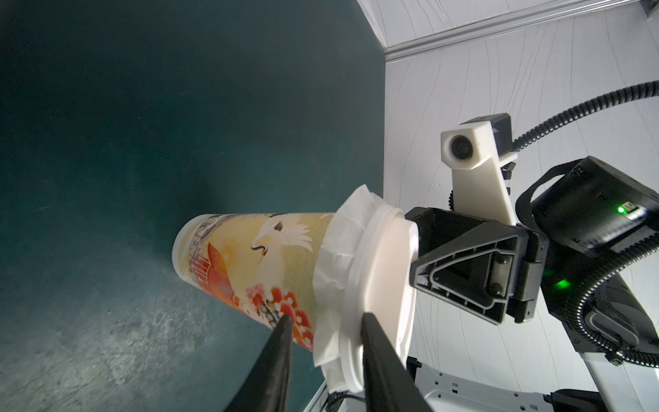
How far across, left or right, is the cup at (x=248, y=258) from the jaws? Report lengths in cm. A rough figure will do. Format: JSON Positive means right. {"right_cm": -5}
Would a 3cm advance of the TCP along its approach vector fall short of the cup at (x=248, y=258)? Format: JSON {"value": true}
